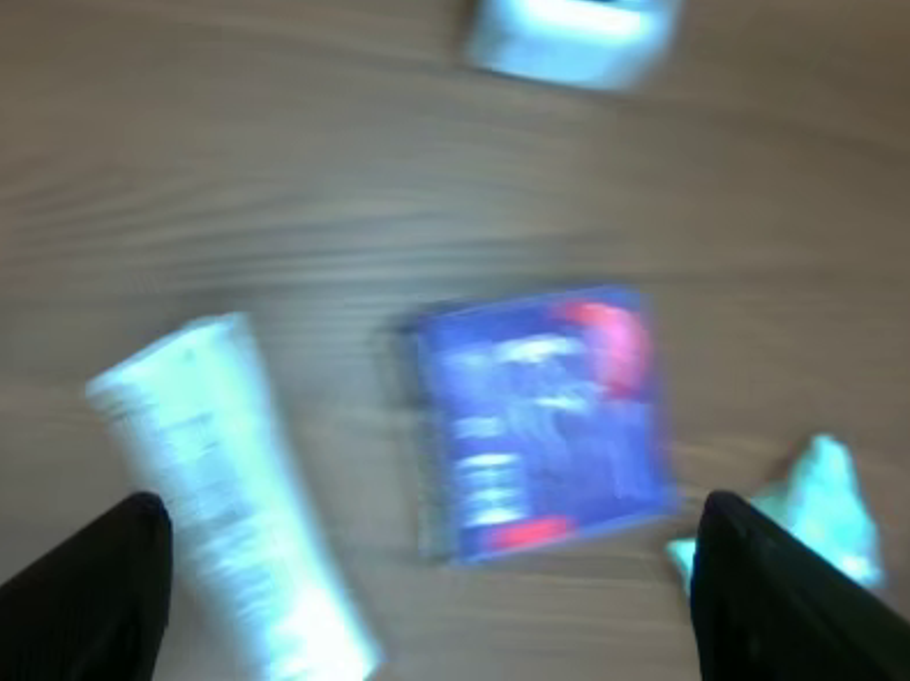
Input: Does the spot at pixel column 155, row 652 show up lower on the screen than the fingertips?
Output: Yes.
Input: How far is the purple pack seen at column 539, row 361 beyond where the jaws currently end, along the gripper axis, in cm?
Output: 25 cm from the fingertips.
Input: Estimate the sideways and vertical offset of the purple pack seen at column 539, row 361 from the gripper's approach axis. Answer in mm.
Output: Move 60 mm to the right and 139 mm down.
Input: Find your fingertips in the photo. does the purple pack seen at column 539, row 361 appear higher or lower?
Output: In the photo, the purple pack seen at column 539, row 361 appears higher than the fingertips.
